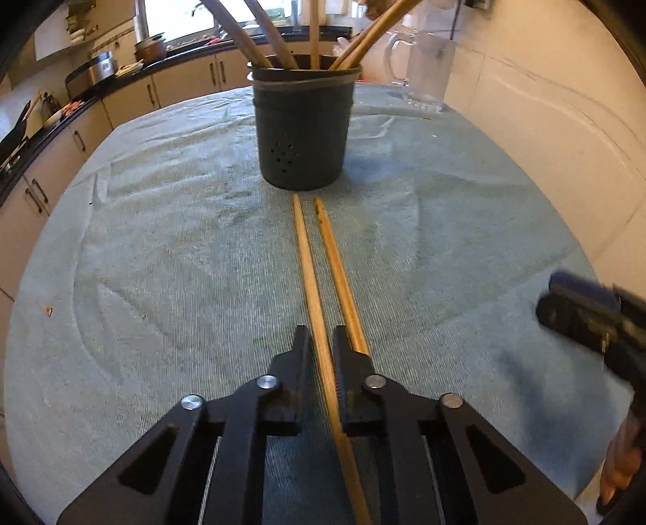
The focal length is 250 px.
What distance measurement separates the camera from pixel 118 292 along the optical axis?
13.7 cm

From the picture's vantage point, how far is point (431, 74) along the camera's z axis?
0.985 feet

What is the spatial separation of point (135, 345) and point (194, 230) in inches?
3.73

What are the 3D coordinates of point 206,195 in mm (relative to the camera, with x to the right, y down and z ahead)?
(-99, -64, 192)

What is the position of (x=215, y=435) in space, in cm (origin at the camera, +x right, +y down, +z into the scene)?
(-3.5, 5.5, 6.4)

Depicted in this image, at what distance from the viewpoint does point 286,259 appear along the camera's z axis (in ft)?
0.519

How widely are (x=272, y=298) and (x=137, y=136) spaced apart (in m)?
0.393

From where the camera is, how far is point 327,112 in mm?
143

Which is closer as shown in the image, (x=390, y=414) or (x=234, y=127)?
(x=390, y=414)

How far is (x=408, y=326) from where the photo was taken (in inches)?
5.34

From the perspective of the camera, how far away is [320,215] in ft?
0.580

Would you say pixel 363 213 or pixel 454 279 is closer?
pixel 454 279

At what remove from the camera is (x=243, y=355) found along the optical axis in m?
0.123

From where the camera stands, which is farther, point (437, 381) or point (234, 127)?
point (234, 127)

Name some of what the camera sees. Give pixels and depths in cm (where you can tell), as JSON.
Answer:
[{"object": "dark utensil holder", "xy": [303, 125], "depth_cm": 14.7}, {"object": "desk", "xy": [161, 262], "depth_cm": 15.3}, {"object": "clear glass mug", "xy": [424, 68]}]

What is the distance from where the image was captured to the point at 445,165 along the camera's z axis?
9.28 inches

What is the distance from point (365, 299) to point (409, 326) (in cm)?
3.1

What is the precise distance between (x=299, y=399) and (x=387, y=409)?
2.9 cm
